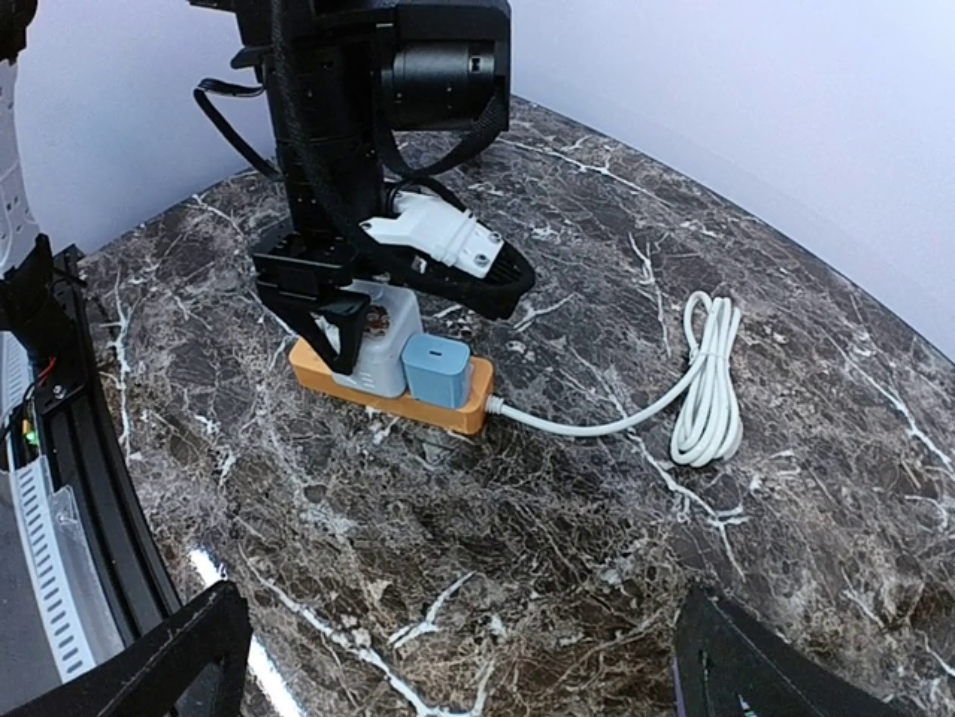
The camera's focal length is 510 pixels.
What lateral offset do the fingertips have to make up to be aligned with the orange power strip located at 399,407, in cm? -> 4.9 centimeters to the left
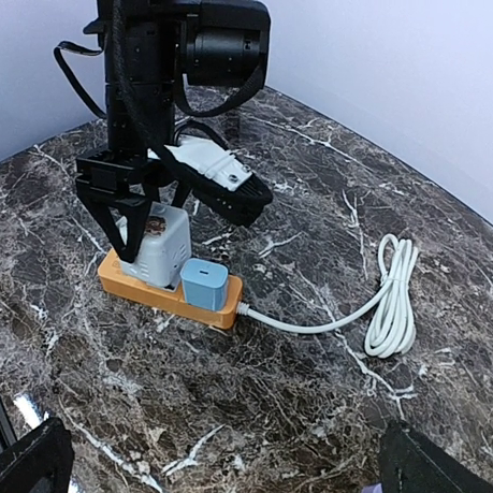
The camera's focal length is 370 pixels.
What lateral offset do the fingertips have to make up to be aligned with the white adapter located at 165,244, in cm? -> 5.4 centimeters to the left
